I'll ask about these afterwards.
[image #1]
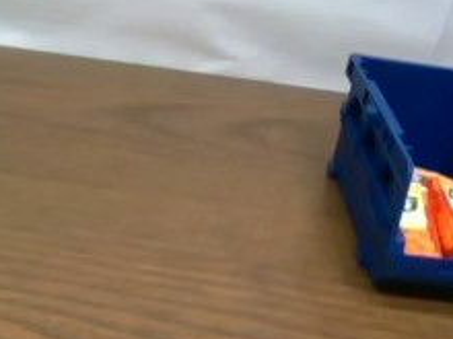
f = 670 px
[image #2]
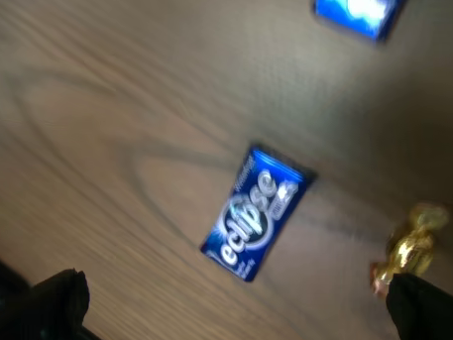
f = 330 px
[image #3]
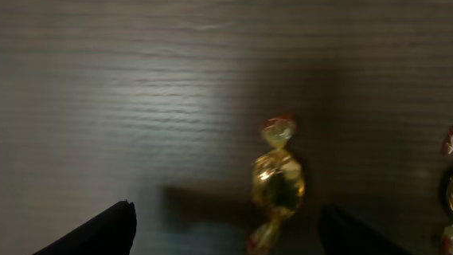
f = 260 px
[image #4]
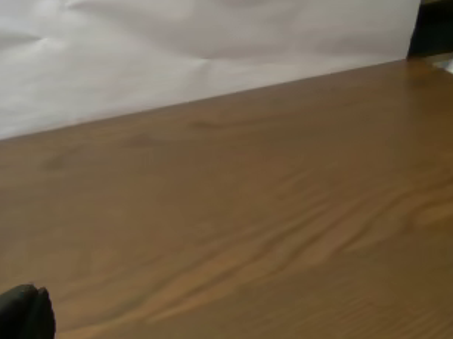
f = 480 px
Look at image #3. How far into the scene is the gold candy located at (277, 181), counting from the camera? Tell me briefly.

10.8 centimetres from the camera.

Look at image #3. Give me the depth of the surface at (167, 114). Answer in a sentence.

The camera is 11.5 centimetres from the surface at (167, 114).

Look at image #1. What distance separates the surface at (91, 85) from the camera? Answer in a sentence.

I'd estimate 55.1 centimetres.

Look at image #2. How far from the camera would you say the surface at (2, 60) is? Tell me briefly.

Maybe 26.0 centimetres.

